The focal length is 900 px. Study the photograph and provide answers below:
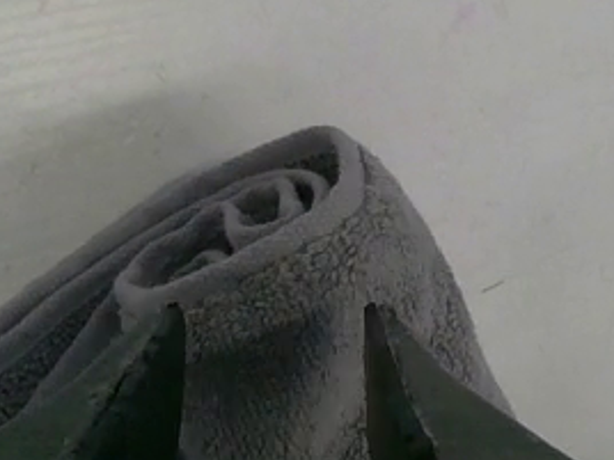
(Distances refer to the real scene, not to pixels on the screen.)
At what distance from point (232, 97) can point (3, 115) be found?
0.187 feet

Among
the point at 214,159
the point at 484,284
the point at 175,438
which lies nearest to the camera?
the point at 175,438

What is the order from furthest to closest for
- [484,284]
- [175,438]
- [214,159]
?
[484,284] → [214,159] → [175,438]

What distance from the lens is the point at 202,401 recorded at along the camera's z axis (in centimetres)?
16.7

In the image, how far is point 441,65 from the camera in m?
0.263

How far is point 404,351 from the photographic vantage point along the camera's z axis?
0.389 ft

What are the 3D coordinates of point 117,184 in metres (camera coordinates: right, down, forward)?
(-0.044, -0.011, 0.209)

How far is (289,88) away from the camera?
9.22 inches

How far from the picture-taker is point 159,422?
116mm

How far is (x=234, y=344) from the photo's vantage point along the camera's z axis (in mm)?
161

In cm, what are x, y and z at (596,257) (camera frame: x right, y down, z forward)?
(9.9, 0.9, 30.3)

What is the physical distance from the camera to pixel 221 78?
0.732 feet

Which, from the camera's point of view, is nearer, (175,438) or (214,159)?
(175,438)

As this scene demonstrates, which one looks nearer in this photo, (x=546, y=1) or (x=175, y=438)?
(x=175, y=438)

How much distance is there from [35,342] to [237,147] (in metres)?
0.069

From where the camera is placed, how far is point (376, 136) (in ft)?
0.820

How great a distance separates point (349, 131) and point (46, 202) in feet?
0.280

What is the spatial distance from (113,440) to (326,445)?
86mm

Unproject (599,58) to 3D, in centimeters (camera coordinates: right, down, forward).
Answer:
(10.1, -5.9, 30.2)

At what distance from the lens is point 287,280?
0.159 metres

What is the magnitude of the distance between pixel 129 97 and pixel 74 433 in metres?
0.130

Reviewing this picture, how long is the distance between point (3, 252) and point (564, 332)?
0.598 ft
